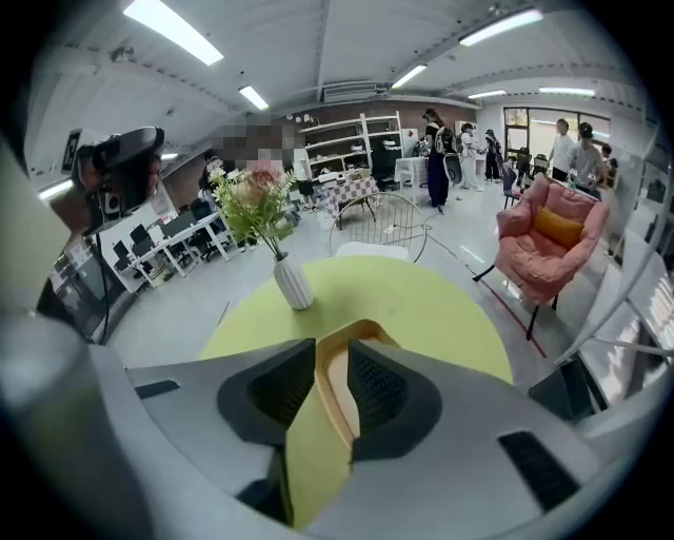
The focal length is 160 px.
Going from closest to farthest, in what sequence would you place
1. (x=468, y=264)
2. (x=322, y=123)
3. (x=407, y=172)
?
(x=468, y=264)
(x=407, y=172)
(x=322, y=123)

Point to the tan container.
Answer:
(338, 385)

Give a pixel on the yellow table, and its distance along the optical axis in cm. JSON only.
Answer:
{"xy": [443, 307], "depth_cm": 25.8}

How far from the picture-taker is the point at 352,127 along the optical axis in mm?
3518

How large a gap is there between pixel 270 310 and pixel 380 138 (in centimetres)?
511.4

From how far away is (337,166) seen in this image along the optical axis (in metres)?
4.111

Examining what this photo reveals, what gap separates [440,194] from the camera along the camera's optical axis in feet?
7.554

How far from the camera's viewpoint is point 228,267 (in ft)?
7.494

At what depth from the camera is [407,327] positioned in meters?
0.251

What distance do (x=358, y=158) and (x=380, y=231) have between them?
3095 millimetres

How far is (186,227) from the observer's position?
78.40 inches

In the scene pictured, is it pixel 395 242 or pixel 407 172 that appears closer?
pixel 395 242

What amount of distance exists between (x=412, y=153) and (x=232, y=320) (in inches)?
218.30

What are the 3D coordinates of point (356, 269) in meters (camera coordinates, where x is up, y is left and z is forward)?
(-0.014, -0.064, 0.413)

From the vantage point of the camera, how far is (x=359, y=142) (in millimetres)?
3742

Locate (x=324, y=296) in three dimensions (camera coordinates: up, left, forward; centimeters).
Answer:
(-7.6, 1.6, 36.2)

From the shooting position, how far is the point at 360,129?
3.484m

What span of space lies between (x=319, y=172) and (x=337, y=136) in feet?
3.687

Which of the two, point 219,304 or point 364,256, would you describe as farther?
point 219,304
